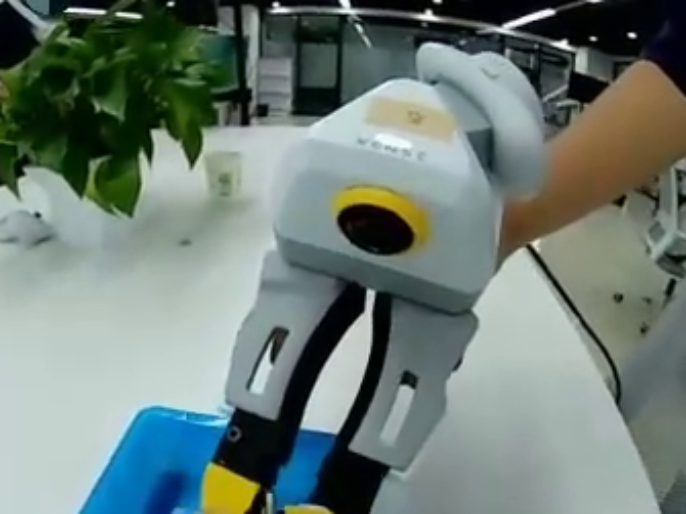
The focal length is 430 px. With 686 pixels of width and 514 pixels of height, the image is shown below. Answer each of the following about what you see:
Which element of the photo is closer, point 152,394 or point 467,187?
point 467,187

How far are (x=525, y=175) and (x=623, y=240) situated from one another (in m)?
4.041

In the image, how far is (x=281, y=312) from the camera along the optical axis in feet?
0.528

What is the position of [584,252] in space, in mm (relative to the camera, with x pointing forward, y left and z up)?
(2844, -1799, 88)

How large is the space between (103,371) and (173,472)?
0.132 metres

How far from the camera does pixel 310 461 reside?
0.210 meters

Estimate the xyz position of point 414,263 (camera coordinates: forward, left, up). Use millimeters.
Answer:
(134, -22, -2)

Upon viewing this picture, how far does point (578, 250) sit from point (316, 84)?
14.514 feet

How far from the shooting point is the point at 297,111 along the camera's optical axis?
6.101 m

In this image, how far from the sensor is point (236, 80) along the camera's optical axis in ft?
5.456

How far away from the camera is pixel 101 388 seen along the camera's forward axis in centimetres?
28.7

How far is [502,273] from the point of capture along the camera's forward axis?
1.782 ft

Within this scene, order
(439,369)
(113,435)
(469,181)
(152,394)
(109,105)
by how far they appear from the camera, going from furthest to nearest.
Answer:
1. (109,105)
2. (152,394)
3. (113,435)
4. (439,369)
5. (469,181)

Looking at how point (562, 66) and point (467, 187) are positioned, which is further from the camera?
point (562, 66)

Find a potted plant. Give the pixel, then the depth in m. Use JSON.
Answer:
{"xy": [99, 99], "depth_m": 0.374}

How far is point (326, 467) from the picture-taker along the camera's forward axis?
0.442ft

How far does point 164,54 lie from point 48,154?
190 mm

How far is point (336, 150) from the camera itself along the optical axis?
113mm
